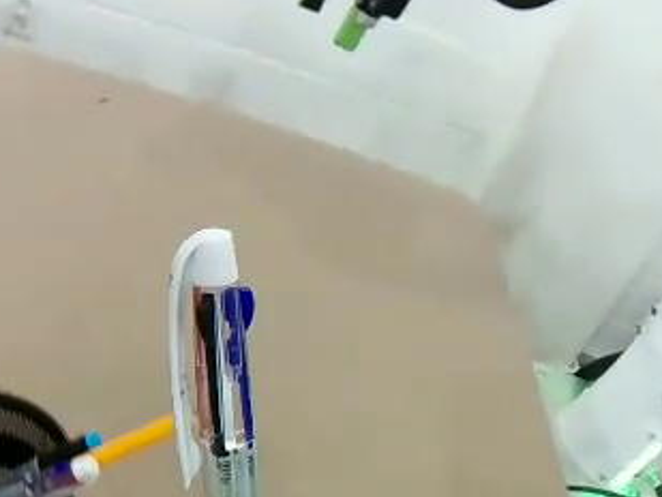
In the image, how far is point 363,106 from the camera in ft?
6.086

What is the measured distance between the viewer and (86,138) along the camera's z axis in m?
0.715

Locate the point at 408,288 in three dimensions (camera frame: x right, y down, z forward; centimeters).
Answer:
(7.2, 3.6, 72.0)

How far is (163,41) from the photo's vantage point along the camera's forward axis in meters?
1.773

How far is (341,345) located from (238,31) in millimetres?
1315

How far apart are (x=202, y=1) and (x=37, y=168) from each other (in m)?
1.190

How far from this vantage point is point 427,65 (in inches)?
69.20

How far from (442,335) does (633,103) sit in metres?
1.369

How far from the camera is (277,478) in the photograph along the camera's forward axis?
475mm

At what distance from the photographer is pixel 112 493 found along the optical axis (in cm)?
41.5

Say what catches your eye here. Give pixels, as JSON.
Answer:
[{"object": "orange pencil", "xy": [136, 442]}, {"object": "white ballpoint pen", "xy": [217, 367]}]

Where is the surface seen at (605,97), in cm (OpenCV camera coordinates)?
(66.9, -37.5, 179.3)

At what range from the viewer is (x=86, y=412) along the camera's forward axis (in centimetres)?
45.5

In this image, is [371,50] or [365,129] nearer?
[371,50]

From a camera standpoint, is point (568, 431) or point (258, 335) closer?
point (258, 335)

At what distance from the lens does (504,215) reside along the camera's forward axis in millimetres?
1970

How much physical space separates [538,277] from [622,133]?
0.462m

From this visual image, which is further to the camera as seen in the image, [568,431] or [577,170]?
[577,170]
